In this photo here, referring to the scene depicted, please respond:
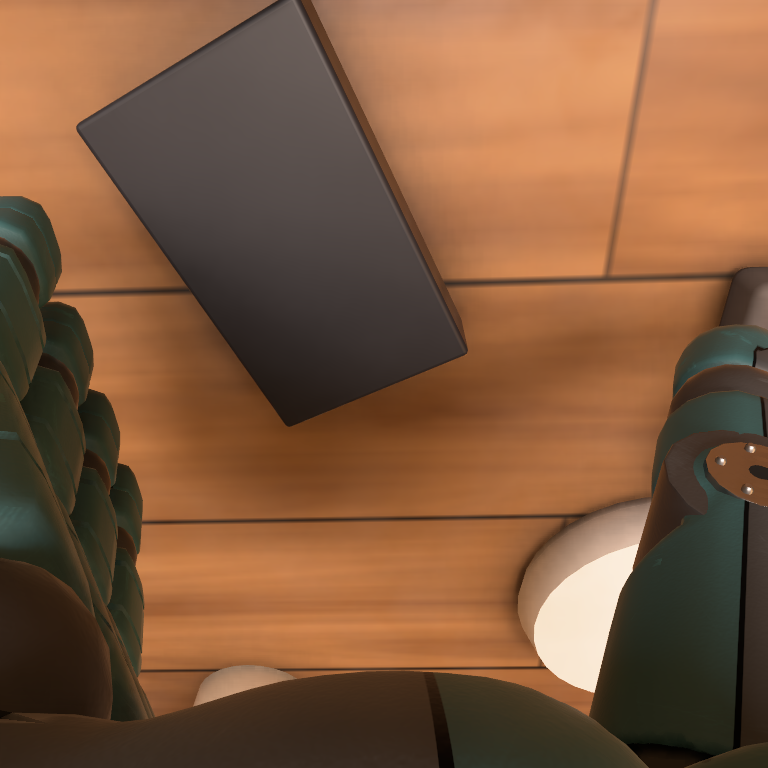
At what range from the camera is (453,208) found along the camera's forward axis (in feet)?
0.696

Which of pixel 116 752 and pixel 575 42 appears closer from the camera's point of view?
pixel 116 752

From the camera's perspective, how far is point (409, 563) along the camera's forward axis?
1.008 ft

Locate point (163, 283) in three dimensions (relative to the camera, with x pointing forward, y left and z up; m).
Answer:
(0.229, 0.083, 0.038)

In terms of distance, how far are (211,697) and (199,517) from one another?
0.405 feet

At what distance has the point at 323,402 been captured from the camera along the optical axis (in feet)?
0.734

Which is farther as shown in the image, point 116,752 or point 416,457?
point 416,457

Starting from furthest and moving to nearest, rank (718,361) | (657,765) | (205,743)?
(718,361) → (657,765) → (205,743)

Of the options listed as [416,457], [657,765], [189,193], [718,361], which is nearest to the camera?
[657,765]

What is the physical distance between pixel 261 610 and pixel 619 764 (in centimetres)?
32.3

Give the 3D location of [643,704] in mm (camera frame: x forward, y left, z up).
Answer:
(80, -34, -42)

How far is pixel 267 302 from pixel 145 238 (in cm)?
5.6

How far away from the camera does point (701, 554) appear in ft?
0.317

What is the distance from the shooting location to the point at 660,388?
0.821 feet

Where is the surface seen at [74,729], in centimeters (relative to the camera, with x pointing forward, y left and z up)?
(4.0, 2.1, -2.3)

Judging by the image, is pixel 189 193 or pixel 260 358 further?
pixel 260 358

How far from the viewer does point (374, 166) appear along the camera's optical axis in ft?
0.588

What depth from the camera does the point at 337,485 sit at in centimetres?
28.0

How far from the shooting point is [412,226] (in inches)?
7.80

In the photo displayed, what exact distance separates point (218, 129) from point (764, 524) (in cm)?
16.4

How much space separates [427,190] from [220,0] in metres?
0.084

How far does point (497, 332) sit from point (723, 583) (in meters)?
0.155

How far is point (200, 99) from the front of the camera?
170mm
